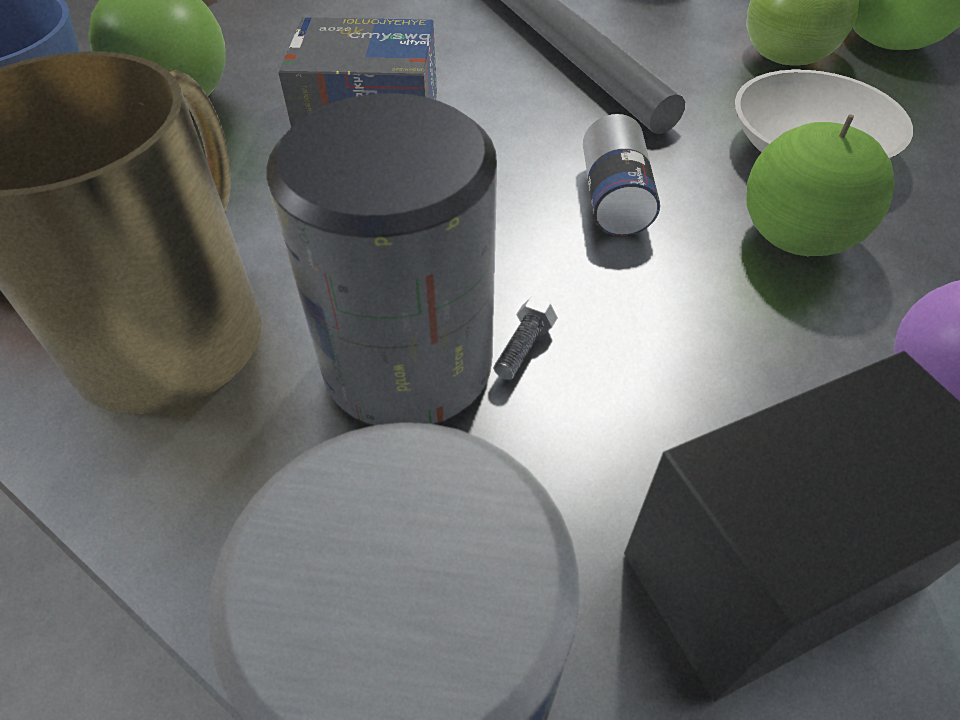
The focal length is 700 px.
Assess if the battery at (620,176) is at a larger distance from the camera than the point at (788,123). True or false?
False.
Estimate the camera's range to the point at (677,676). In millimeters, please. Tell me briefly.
227 millimeters, roughly.
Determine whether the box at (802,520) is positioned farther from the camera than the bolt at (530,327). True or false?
False.
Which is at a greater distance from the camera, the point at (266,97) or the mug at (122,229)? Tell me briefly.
I think the point at (266,97).
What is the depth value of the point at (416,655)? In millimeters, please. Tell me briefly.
The camera is 114 millimeters from the point at (416,655).
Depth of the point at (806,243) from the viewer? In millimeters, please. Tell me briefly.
It's about 327 millimeters away.
